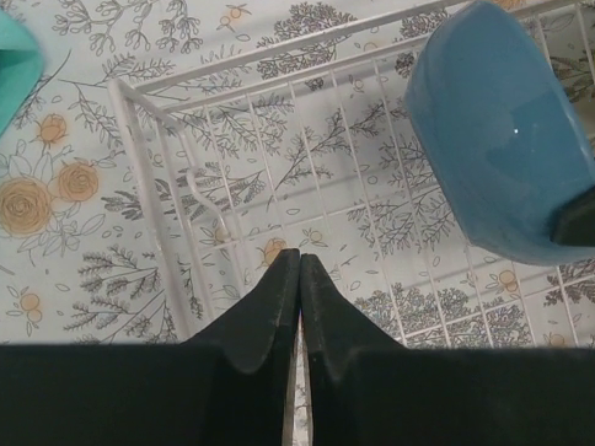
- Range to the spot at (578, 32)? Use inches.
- 13.1 in
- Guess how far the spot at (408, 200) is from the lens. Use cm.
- 33.5 cm
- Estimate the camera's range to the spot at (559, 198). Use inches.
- 6.1 in
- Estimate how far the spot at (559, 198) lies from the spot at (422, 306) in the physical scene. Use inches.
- 7.8 in
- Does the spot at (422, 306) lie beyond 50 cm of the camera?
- no
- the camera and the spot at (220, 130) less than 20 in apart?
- yes
